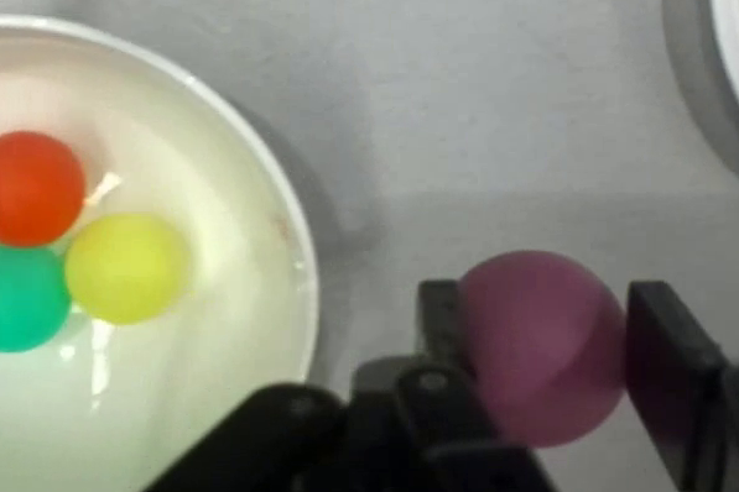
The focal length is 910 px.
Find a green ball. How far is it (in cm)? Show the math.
Position in the image: (9, 296)
Opposite edges: (6, 353), (16, 248)
Apparent size = √((16 - 6)² + (353 - 248)²) = 105 px
Actual size ≈ 3.7 cm
Distance from the camera = focal length · actual size / apparent size = 910 · 3.7 / 105 = 32.1 cm
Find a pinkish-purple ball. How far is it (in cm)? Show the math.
Position in the image: (544, 352)
Opposite edges: (534, 251), (560, 446)
Apparent size = √((560 - 534)² + (446 - 251)²) = 197 px
Actual size ≈ 4.1 cm
Distance from the camera = focal length · actual size / apparent size = 910 · 4.1 / 197 = 18.9 cm
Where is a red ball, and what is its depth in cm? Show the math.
Position in the image: (24, 188)
Opposite edges: (18, 247), (29, 132)
Apparent size = √((29 - 18)² + (247 - 132)²) = 116 px
Actual size ≈ 4.0 cm
Distance from the camera = focal length · actual size / apparent size = 910 · 4.0 / 116 = 31.4 cm
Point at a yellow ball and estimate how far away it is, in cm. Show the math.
Position in the image: (129, 267)
Opposite edges: (64, 269), (191, 269)
Apparent size = 191 - 64 = 127 px
Actual size ≈ 4.3 cm
Distance from the camera = focal length · actual size / apparent size = 910 · 4.3 / 127 = 30.8 cm
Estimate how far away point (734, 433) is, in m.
0.115
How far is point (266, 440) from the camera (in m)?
0.111
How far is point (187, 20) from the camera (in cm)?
32.5
